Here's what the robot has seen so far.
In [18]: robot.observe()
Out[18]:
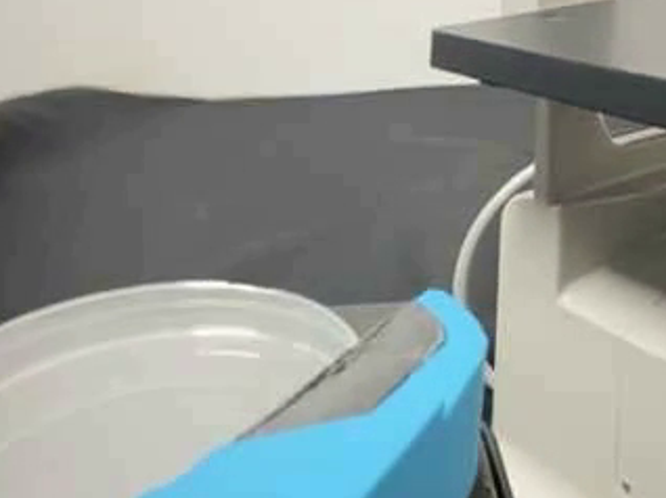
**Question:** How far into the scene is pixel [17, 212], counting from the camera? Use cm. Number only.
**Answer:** 60.0

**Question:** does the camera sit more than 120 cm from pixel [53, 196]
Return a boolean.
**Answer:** False

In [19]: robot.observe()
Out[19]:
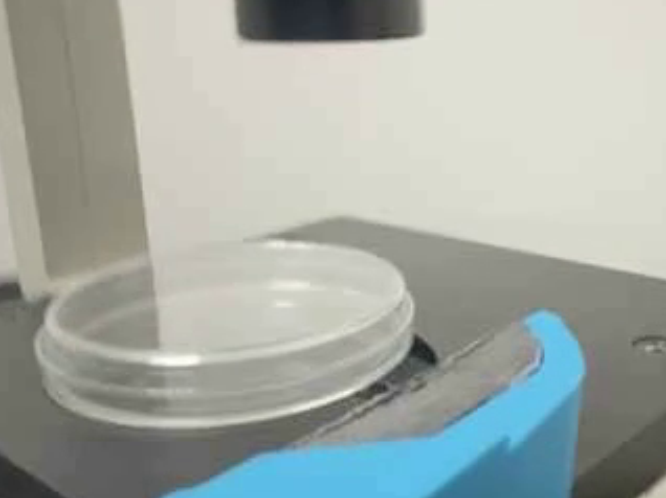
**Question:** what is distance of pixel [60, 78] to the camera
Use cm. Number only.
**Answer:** 32.4

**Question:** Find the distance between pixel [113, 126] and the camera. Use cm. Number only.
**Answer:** 34.0

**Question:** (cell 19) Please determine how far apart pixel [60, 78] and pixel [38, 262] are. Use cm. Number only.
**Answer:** 6.3

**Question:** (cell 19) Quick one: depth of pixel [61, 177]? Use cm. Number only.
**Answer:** 33.1

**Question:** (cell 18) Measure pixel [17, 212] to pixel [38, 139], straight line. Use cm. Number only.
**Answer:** 12.6

